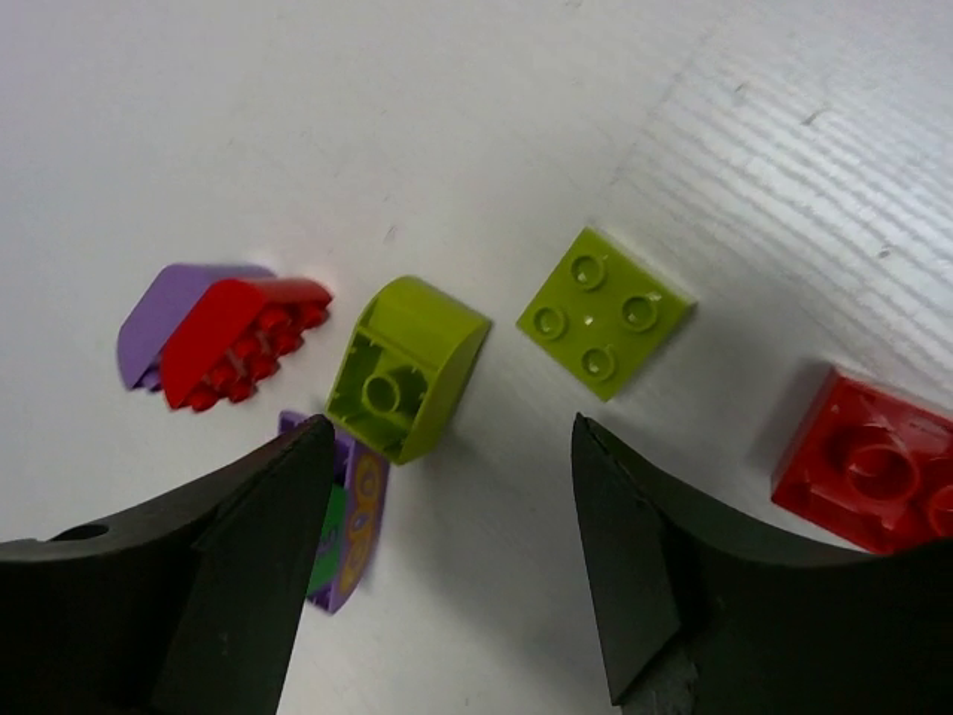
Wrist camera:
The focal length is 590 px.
To line the yellow-green lego at (603, 313) up vertically with the red lego at (865, 472) in the picture, must the yellow-green lego at (603, 313) slide to the right?

yes

To look directly at the red lego at (865, 472), should a person sharing the camera's viewpoint turn left or right?

right

